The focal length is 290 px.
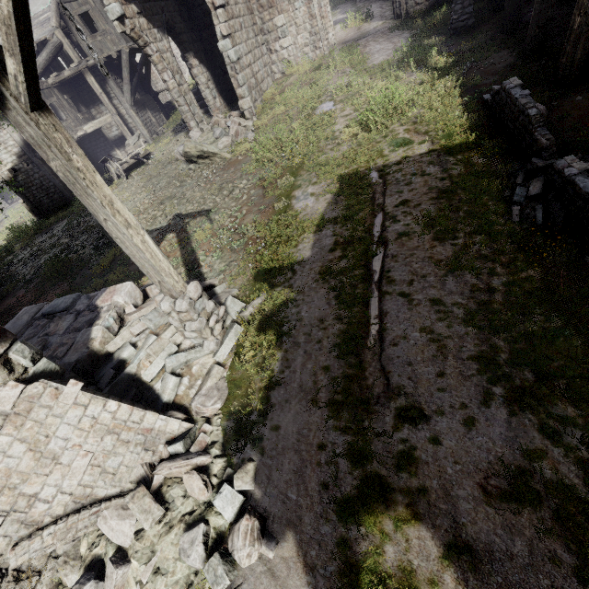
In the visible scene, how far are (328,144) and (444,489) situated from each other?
28.7 ft

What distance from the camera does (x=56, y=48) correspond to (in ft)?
55.3

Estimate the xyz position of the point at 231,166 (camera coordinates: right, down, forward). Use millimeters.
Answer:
(-2330, -4744, 10883)

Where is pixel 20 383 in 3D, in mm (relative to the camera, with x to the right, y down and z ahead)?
(-3265, 1059, 3512)

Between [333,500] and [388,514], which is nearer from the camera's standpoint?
[388,514]

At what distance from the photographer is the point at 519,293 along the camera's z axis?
3916 millimetres

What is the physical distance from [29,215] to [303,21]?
28368 mm

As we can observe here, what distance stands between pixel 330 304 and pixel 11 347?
4373mm

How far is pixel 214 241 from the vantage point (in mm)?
7629

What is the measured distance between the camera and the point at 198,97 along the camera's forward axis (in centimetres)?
1930

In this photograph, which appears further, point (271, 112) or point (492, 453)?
point (271, 112)

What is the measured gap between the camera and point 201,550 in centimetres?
318

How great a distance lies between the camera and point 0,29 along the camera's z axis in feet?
8.07

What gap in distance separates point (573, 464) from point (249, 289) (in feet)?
16.8

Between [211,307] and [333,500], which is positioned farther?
[211,307]

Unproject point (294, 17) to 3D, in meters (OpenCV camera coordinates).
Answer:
(-0.02, -14.00, 14.86)

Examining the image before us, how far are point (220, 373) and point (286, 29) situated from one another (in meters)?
17.8

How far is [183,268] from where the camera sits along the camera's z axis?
24.7 feet

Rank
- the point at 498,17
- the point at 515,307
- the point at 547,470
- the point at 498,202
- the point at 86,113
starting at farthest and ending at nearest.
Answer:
the point at 86,113
the point at 498,17
the point at 498,202
the point at 515,307
the point at 547,470

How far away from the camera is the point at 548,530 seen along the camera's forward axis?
2441mm

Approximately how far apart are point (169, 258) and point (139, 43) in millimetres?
10243

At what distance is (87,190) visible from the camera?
11.3ft

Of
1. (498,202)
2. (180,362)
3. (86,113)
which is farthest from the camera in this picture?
(86,113)
